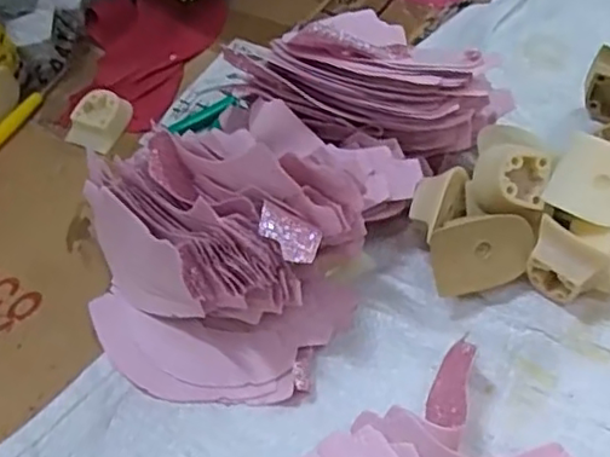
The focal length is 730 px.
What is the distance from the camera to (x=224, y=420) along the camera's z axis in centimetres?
37.8

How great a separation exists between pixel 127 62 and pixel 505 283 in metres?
0.328

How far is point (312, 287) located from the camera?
41.6 centimetres

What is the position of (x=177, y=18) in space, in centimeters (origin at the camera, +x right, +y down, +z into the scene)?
(-9.9, -16.3, 57.3)

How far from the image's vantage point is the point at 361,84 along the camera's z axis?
40.0cm

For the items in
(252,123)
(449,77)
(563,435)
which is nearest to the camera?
(563,435)

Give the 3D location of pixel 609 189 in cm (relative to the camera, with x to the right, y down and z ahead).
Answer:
(16.0, -2.1, 37.6)

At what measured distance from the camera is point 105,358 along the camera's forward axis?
1.319 ft

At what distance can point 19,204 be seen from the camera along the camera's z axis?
48.6 cm

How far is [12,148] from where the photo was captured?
52.3 cm

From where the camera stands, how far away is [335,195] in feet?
1.238

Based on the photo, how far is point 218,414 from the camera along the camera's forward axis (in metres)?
0.380

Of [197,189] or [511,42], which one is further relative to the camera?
[511,42]

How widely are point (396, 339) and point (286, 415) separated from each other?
0.073 metres

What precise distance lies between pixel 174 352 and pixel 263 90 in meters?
0.162

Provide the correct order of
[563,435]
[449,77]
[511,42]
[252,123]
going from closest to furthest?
[563,435], [449,77], [252,123], [511,42]

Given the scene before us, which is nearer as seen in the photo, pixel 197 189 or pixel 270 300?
pixel 270 300

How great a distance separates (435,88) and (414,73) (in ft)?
0.048

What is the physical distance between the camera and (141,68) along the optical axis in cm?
54.9

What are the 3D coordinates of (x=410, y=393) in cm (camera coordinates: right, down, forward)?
(5.5, 8.6, 38.0)

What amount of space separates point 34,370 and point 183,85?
233 millimetres

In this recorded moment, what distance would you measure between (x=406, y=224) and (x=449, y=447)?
147 mm

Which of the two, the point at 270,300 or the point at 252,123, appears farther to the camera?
the point at 252,123
